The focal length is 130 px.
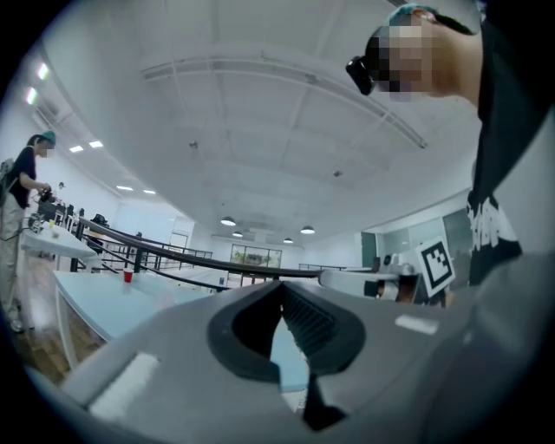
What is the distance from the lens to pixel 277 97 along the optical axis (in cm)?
195.5

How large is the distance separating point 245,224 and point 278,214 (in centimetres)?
234.4

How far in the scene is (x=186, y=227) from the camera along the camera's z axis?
18.772 ft

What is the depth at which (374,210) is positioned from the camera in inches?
143.16

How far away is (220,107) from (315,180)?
11.579 feet

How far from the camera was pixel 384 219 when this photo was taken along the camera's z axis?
3.23m

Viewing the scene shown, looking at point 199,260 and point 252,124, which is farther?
point 252,124

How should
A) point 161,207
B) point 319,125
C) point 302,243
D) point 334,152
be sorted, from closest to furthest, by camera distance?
point 319,125 < point 334,152 < point 161,207 < point 302,243

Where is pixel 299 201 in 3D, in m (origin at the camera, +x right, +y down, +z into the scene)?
(0.909, -0.787, 5.826)

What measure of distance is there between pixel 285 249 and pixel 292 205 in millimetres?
3043

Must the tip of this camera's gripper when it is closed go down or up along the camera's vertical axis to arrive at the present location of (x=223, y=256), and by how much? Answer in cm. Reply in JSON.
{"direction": "down", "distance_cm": 219.7}

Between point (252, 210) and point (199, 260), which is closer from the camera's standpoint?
point (199, 260)

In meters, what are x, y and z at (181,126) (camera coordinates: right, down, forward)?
(-2.467, -2.347, 2.420)

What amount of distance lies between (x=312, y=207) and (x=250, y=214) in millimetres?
3544

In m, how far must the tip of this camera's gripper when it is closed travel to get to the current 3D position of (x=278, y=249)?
8.11

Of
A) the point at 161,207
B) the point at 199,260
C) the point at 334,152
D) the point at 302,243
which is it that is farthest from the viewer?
the point at 302,243

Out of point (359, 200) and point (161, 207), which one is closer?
point (359, 200)

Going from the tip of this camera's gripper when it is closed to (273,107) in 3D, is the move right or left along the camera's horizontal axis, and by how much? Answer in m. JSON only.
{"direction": "left", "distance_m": 0.128}

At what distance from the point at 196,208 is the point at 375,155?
6.65m

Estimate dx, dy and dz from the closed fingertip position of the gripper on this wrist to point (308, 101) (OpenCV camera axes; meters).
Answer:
(0.541, -2.296, 1.862)

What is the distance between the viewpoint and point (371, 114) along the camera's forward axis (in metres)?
1.72

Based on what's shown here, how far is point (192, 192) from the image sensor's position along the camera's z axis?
4.34 m

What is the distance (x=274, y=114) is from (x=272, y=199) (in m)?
3.73

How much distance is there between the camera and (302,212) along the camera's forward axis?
21.990 ft

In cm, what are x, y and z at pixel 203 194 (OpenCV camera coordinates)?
(-337.6, -108.0, 527.4)

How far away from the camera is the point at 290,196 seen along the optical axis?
18.018 ft

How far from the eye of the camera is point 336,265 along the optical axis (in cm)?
559.6
